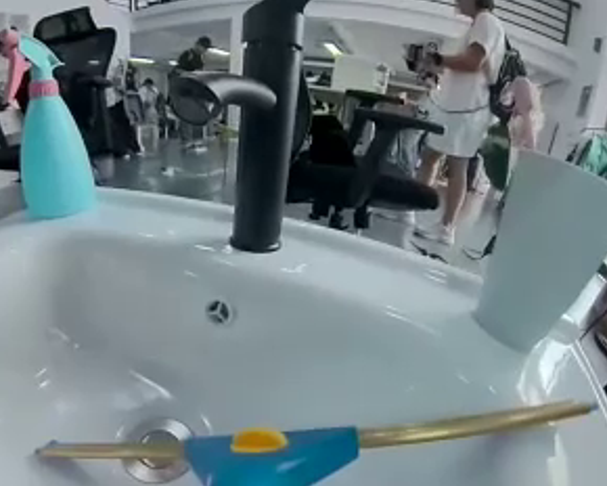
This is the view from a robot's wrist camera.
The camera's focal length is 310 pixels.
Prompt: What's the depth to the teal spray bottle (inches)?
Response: 11.0 inches

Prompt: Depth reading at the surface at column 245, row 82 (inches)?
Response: 7.6 inches

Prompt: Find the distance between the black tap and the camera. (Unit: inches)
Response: 8.3 inches

